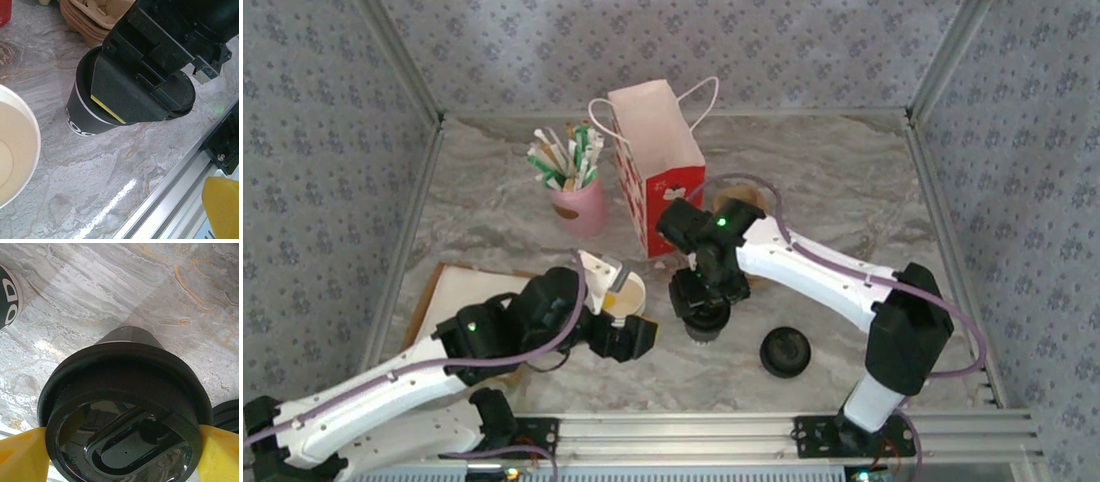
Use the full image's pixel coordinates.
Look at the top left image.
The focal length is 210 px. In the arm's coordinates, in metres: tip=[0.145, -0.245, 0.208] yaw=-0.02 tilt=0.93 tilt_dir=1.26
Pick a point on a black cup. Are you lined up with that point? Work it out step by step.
Black cup: at (79, 110)
Going straight down, the gripper lands at: (38, 198)
Gap right in the picture ≈ 0.023 m
Gap up in the picture ≈ 0.084 m
Picture right, in the arm's axes = (cos(yaw), sin(yaw)) = (cos(-0.02), sin(-0.02)) = (1.000, -0.020)
Picture up, in the arm's axes = (-sin(yaw), cos(yaw)) = (0.020, 1.000)
Move = gap right × picture right + gap up × picture up = 0.023 × (1.000, -0.020) + 0.084 × (0.020, 1.000) = (0.025, 0.084) m
Goal = tip + move = (0.145, -0.245) + (0.025, 0.084) = (0.170, -0.161) m
Length of the move = √(0.025² + 0.084²) = 0.088 m
Lined up (within 0.02 m)? 0.088 ≥ 0.02, so no
